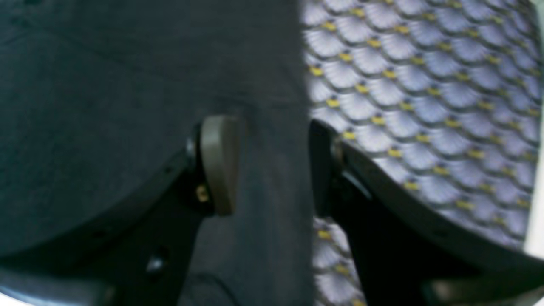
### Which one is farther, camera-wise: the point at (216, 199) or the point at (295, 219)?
the point at (295, 219)

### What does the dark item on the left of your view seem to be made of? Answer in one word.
Fabric

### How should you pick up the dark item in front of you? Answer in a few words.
Pinch an edge and lift gently

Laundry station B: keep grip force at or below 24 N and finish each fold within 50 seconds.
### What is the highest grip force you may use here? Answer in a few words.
24 N

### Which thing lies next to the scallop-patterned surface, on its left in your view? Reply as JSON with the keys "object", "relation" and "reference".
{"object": "dark cloth", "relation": "next to", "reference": "scallop-patterned surface"}

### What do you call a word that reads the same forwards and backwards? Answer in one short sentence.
It is called a palindrome.

